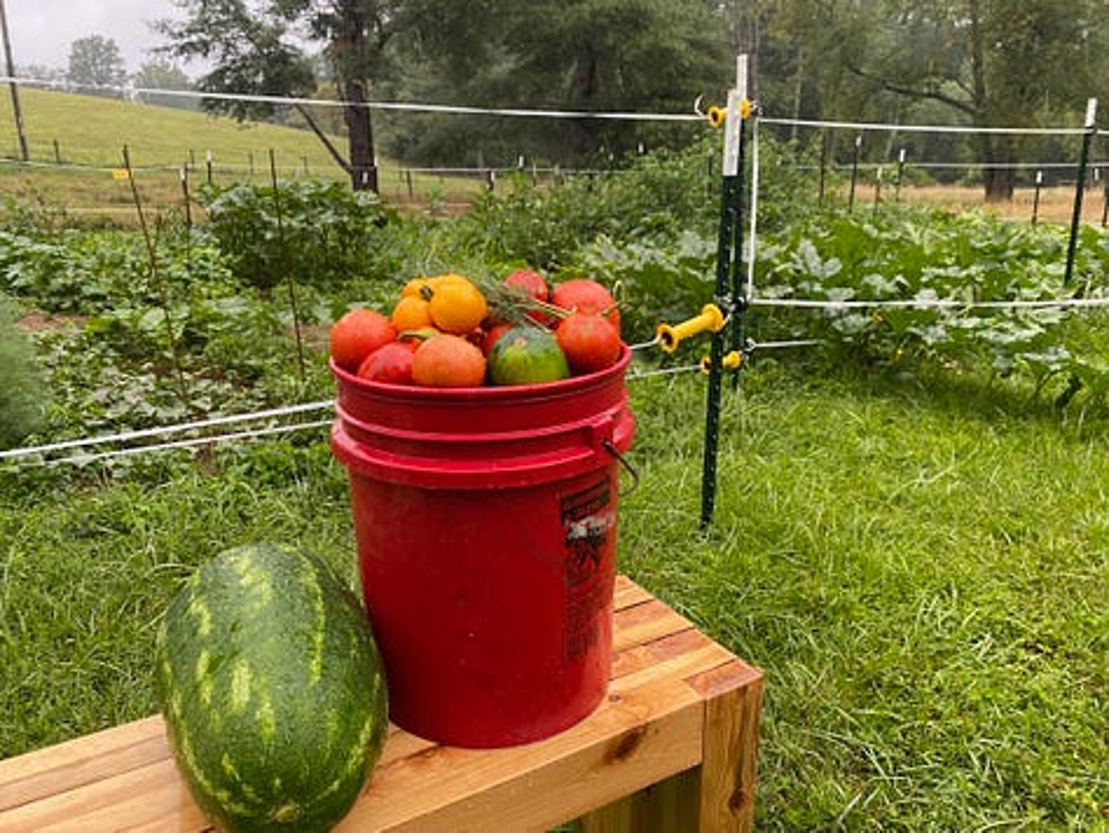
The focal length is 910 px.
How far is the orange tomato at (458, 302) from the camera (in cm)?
136.3
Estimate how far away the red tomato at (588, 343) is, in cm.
136.6
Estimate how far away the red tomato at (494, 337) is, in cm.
139.9
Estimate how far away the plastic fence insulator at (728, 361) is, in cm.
312.1
